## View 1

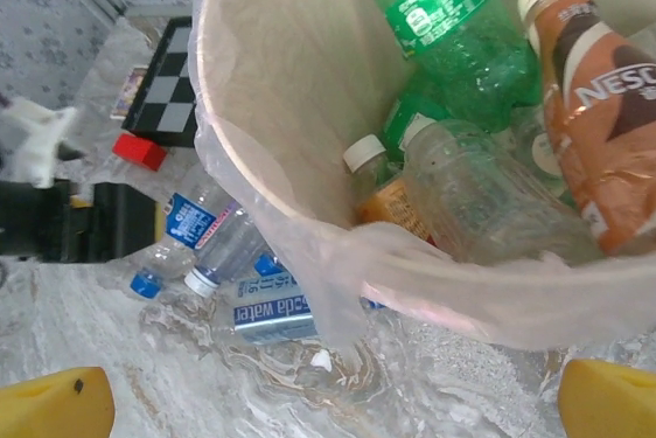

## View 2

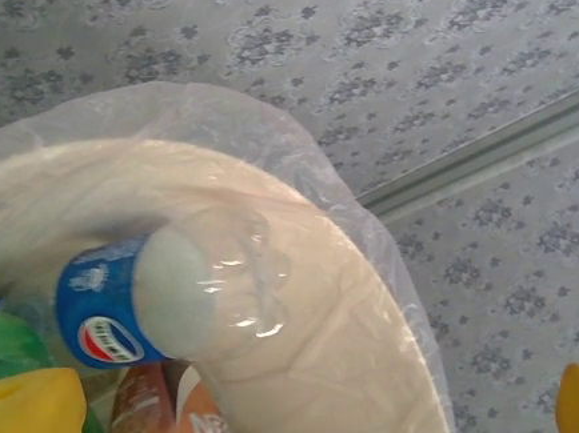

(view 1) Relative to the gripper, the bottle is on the right.
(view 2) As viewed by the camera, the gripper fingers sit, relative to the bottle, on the right.
